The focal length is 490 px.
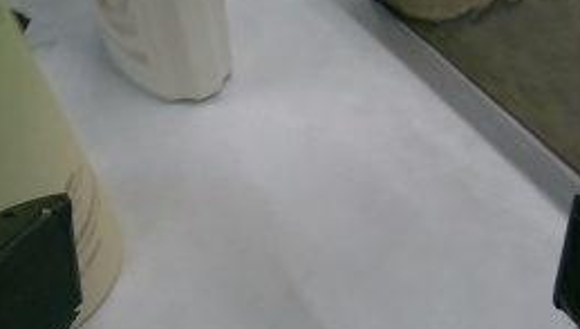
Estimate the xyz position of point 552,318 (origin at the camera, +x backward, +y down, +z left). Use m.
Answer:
(-0.182, 0.058, -0.097)

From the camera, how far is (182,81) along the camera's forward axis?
0.236 metres

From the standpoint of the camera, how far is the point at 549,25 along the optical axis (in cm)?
20.2

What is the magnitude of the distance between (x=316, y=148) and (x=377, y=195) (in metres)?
0.037

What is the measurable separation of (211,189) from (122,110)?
0.232ft

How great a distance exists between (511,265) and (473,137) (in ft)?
0.219

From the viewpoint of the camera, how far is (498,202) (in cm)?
21.3

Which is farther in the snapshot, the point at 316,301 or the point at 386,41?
the point at 386,41

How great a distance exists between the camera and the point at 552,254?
198 millimetres

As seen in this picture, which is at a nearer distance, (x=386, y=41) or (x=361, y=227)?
(x=361, y=227)

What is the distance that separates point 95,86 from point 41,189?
0.456ft

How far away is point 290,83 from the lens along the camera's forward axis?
25.8 cm

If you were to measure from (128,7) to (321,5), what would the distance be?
0.130 meters

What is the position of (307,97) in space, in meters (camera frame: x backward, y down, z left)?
(-0.252, -0.034, -0.009)

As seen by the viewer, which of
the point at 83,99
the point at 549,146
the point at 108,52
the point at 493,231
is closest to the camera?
the point at 493,231

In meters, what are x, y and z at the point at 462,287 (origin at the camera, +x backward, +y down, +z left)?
(-0.189, 0.048, -0.066)

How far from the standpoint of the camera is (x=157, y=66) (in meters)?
0.230

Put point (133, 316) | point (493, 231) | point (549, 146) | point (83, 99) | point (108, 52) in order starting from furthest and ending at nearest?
point (108, 52)
point (83, 99)
point (549, 146)
point (493, 231)
point (133, 316)

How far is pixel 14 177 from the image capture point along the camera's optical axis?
0.401 feet

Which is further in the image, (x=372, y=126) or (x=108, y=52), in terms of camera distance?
(x=108, y=52)

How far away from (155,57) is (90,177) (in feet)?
0.270

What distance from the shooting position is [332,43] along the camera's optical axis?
279 mm

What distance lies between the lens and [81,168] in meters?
0.155
